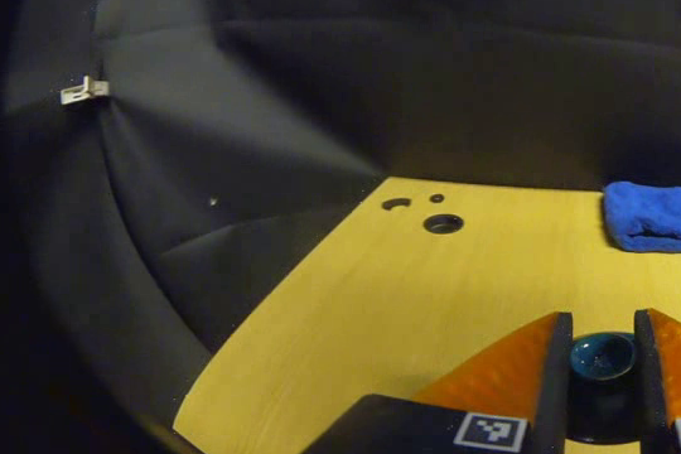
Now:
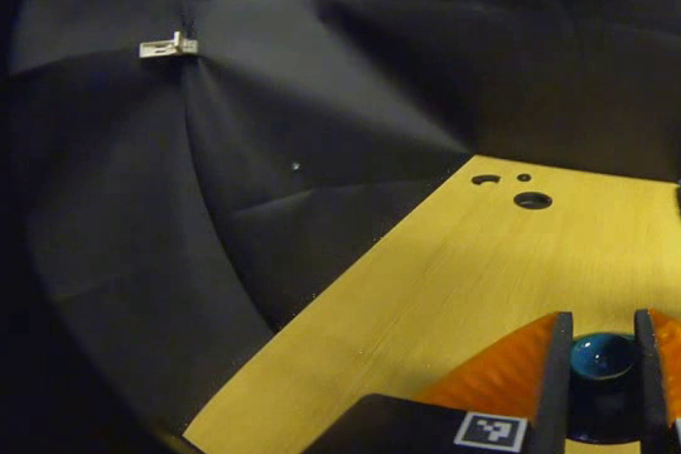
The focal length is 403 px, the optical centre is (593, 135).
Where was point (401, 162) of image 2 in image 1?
[319, 189]
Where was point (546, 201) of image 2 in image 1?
[458, 223]
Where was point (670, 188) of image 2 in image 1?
[592, 198]
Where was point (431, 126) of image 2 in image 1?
[339, 151]
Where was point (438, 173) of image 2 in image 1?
[350, 199]
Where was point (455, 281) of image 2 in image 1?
[359, 321]
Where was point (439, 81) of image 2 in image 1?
[338, 103]
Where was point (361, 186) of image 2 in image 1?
[279, 218]
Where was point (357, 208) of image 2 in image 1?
[278, 241]
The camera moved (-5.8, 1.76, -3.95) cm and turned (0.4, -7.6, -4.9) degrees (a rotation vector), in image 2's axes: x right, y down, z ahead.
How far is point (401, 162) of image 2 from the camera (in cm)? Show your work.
Match in image 1: (319, 189)
Lens distortion: too large to triangulate
Depth by eye ~ 62.1 cm
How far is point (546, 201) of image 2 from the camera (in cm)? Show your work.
Match in image 1: (458, 223)
Lens distortion: too large to triangulate
Depth by eye ~ 56.4 cm
